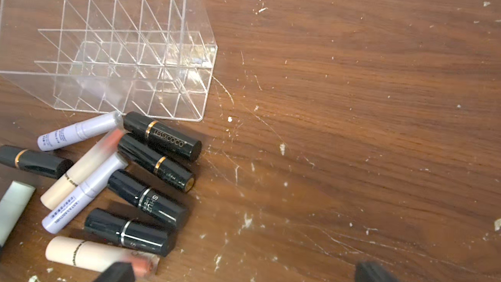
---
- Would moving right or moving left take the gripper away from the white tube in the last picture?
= right
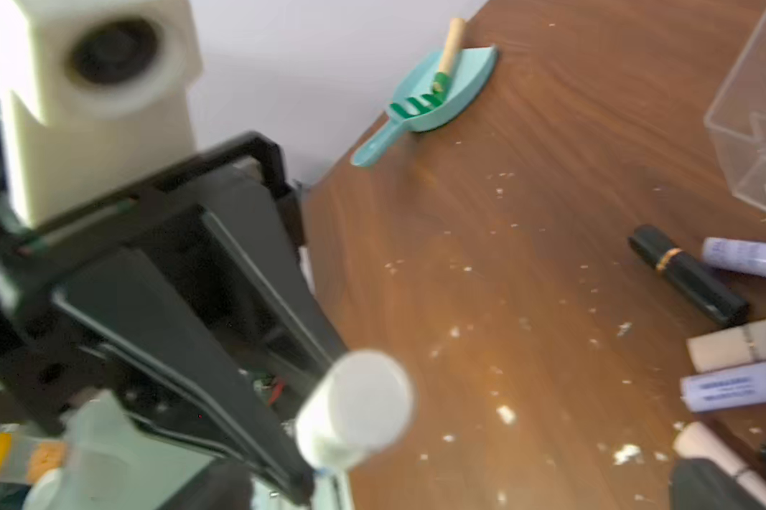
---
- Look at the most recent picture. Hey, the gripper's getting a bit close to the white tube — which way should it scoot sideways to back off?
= left
